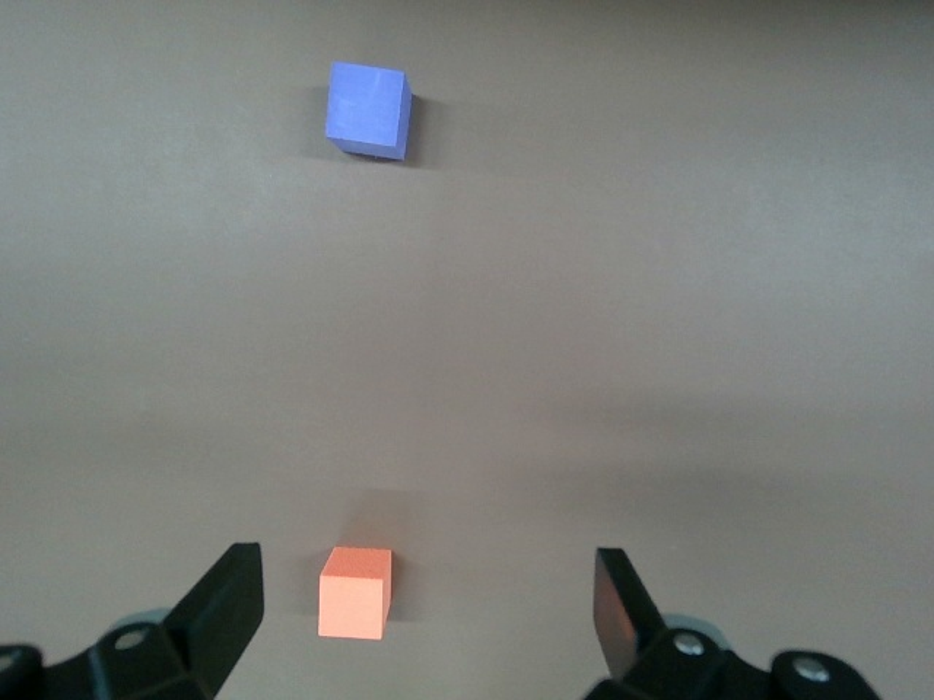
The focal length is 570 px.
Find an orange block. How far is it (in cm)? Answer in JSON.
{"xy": [355, 597], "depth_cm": 52.9}
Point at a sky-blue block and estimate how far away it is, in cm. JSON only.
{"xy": [368, 95], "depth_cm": 45.4}
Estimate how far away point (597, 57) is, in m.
0.506
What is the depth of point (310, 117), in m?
0.511
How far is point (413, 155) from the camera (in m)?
0.518
